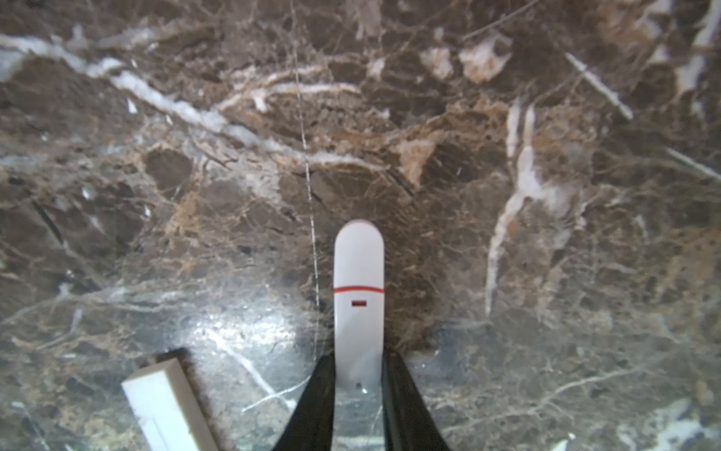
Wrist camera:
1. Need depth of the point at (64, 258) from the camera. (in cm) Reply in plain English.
Around 9.3 cm.
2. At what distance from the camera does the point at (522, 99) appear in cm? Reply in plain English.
Approximately 8.4 cm.
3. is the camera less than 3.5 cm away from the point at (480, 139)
No.
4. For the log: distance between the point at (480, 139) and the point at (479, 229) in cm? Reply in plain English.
I'd say 2.9 cm.
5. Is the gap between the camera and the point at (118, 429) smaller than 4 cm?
No.
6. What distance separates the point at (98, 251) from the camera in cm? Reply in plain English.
It's roughly 9.3 cm from the lens.
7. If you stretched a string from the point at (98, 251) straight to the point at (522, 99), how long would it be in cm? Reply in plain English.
Around 15.8 cm, point to point.
